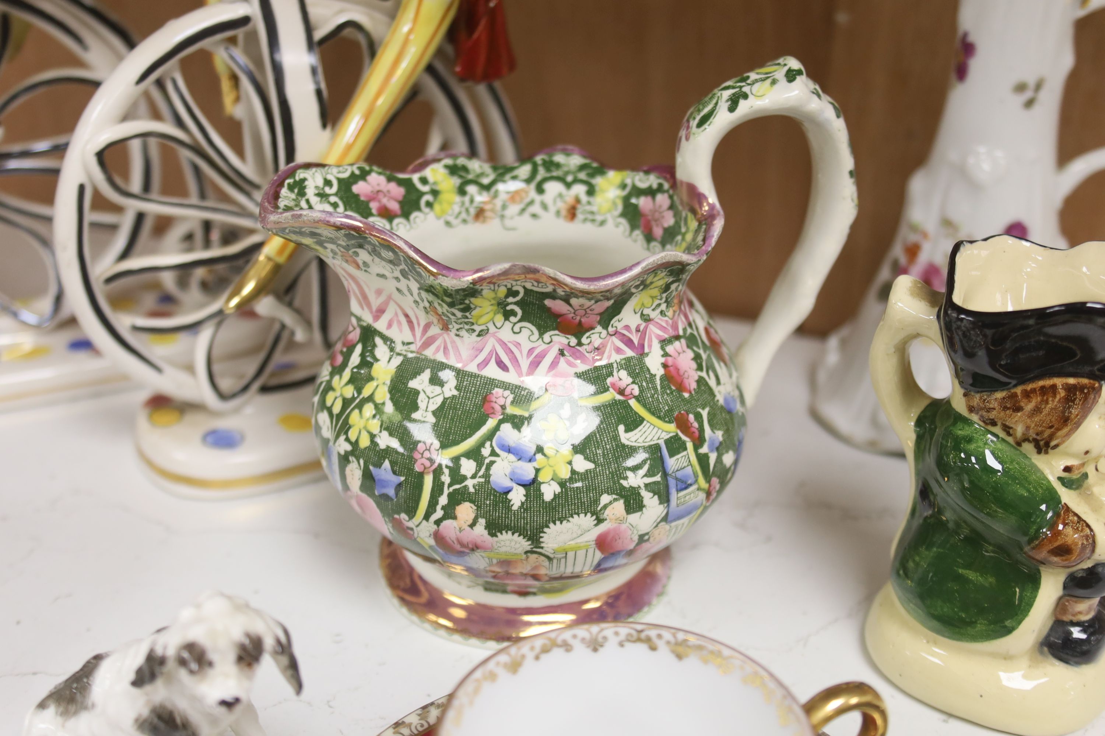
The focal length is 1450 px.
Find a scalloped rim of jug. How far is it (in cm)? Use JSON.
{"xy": [501, 268], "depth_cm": 37.8}
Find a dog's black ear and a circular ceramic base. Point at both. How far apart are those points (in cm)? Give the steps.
Dog's black ear: pixel (284, 654), depth ≈ 33.8 cm
Circular ceramic base: pixel (524, 610), depth ≈ 44.1 cm
Offset across the image ≈ 5.4 cm
Depth offset = 44.1 - 33.8 = 10.3 cm
Straight-line distance = √(offset across the image² + depth offset²) = √(5.4² + 10.3²) = 11.6 cm
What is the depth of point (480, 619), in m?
0.442
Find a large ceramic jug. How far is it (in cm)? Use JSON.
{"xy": [544, 358], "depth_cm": 40.1}
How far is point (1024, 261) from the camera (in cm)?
40.4
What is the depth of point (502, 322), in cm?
39.9
